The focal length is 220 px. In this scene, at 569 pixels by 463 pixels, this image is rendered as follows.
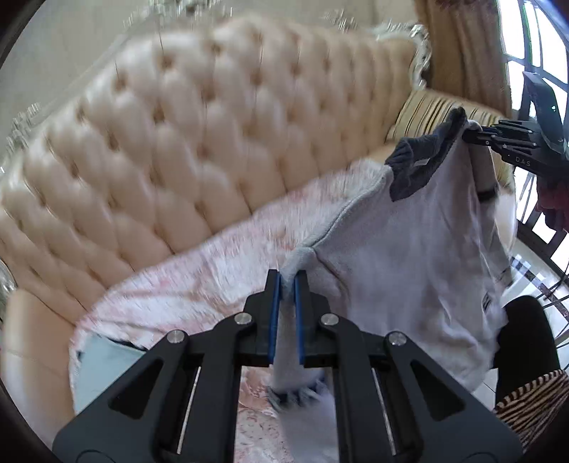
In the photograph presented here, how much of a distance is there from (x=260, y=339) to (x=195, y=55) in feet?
1.877

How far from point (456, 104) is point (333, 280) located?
959 millimetres

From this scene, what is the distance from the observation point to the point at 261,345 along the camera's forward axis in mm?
69

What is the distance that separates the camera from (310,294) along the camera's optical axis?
0.097 meters

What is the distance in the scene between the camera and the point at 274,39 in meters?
0.432

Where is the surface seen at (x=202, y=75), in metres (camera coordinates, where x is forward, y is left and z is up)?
(0.391, 0.192, 0.353)

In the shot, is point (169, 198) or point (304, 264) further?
point (169, 198)

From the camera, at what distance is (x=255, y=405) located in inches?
9.92

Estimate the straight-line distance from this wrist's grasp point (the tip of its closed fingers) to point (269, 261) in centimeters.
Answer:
36.4

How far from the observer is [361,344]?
0.209ft

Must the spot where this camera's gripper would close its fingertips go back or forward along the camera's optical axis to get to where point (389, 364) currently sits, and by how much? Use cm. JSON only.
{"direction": "back", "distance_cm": 7.2}

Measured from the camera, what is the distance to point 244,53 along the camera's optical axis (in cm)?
41.4

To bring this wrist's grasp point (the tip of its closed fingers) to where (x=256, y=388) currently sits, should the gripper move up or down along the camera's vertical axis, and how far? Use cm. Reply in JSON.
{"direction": "down", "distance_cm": 21.3}

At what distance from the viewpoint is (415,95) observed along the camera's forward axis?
70.6 cm

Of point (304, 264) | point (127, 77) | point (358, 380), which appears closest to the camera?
point (358, 380)

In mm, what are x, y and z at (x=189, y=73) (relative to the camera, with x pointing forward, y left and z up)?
(376, 222, 355)

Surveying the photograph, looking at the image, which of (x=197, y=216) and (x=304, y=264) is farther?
(x=197, y=216)

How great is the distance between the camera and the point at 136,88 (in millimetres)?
334

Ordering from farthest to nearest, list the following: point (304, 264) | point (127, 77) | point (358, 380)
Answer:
1. point (127, 77)
2. point (304, 264)
3. point (358, 380)

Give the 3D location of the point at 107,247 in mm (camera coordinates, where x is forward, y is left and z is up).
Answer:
(414, 445, -48)

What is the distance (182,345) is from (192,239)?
0.534 meters

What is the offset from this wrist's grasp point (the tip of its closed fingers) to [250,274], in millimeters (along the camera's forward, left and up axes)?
(341, 78, -66)

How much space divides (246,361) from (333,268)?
3.22 inches

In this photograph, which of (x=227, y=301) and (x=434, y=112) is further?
(x=434, y=112)

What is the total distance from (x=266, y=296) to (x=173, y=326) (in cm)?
40.3

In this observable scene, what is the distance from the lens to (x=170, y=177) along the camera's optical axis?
450mm

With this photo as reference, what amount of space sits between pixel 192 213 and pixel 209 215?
0.049 metres
